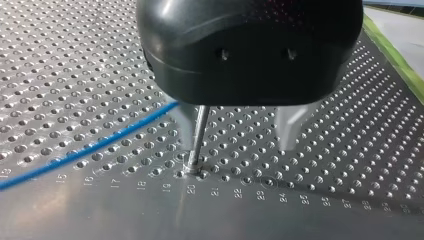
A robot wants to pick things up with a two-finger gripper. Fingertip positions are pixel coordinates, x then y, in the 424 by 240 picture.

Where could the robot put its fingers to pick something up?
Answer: [[143, 108], [159, 133]]

